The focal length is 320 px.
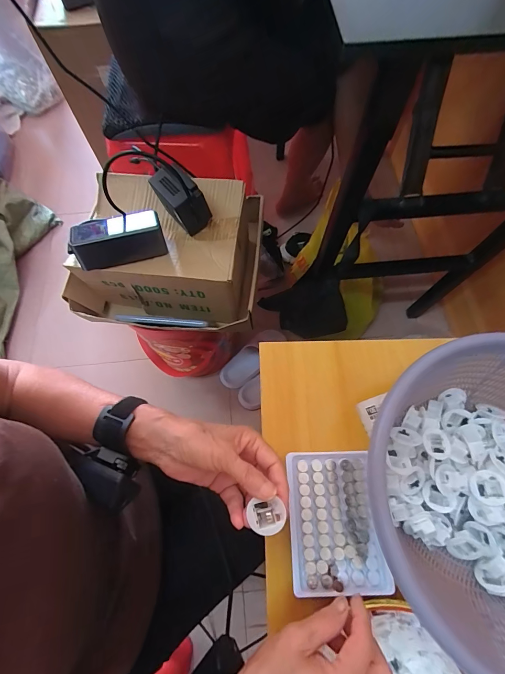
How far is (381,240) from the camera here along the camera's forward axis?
1.064 meters

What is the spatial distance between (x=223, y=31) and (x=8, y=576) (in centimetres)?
72.4

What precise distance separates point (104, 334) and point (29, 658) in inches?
40.05

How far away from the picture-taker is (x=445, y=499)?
0.345m

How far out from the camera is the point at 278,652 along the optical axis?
0.786ft

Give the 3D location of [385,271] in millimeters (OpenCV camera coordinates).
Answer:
(295, -144, 704)

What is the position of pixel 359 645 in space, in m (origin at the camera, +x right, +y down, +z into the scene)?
(0.081, 0.234, 0.241)

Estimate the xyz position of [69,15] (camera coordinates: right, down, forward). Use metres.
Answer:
(-0.420, -0.738, 0.732)

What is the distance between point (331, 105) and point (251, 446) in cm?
81.6

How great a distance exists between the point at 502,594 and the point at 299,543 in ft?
0.667

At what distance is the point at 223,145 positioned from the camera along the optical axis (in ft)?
2.157

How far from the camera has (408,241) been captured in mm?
1063

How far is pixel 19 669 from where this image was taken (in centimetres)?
18.2

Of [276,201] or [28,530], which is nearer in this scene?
[28,530]

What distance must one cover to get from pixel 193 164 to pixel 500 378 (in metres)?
0.671

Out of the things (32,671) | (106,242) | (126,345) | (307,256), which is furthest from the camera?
(126,345)

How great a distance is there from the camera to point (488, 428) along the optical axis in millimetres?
368

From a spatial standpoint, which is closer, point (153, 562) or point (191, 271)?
point (153, 562)

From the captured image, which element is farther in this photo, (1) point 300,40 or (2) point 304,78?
(2) point 304,78

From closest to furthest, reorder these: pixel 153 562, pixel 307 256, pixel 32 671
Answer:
pixel 32 671
pixel 153 562
pixel 307 256

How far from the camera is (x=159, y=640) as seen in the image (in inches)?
15.08

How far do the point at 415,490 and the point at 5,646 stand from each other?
361 millimetres

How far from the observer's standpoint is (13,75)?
1124 millimetres
